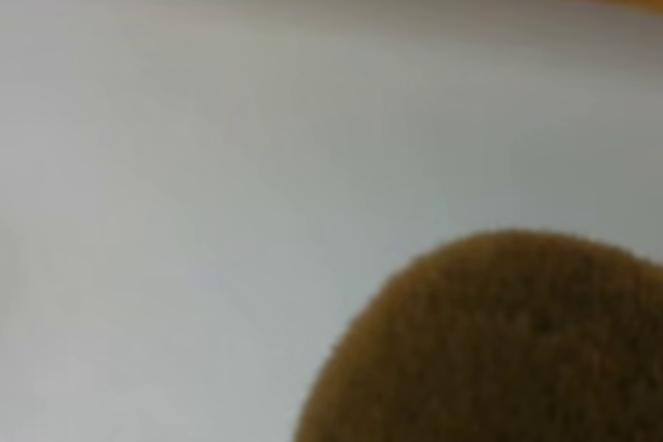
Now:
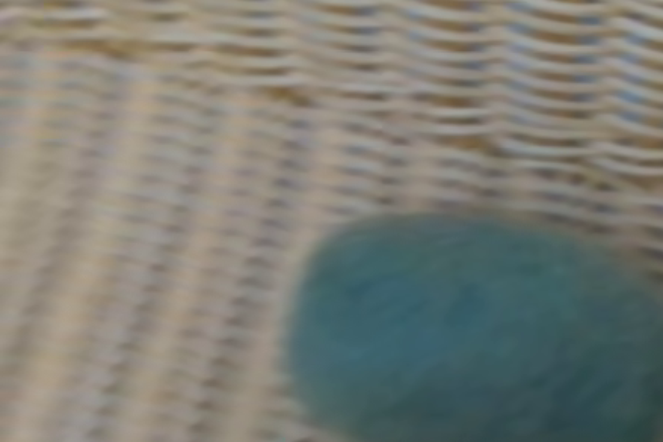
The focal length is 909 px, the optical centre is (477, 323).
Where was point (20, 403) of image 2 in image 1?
out of view
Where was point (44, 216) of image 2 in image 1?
out of view
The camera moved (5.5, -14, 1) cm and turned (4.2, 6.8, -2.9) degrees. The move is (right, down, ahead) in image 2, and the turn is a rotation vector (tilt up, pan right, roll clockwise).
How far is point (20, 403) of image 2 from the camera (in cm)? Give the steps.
Match in image 1: out of view, so can't triangulate
Depth by eye ≈ 21.6 cm
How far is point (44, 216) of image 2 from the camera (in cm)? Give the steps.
Match in image 1: out of view, so can't triangulate
Depth by eye ≈ 22.4 cm
